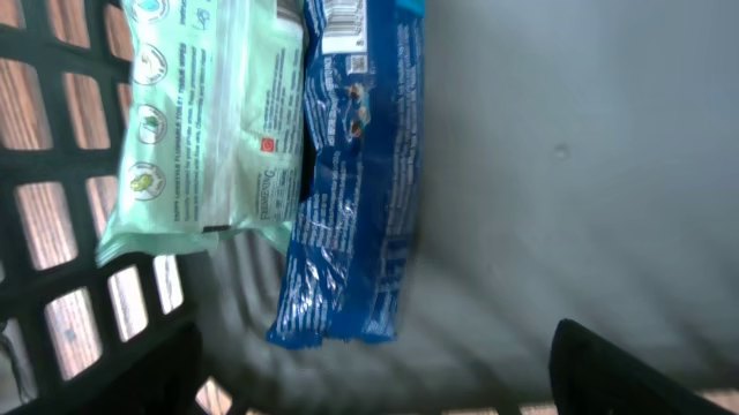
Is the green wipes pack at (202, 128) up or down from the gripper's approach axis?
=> In the end effector's frame, the vertical direction toward the green wipes pack at (202, 128) is up.
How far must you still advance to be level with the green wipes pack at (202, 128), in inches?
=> To be level with the green wipes pack at (202, 128), the gripper must still advance 2.3 in.
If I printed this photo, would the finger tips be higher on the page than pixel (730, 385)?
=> Yes.
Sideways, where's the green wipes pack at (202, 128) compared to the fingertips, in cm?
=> The sideways correction needed to align the end effector with the green wipes pack at (202, 128) is 5.9 cm to the left.
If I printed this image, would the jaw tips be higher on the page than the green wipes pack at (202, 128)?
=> No.
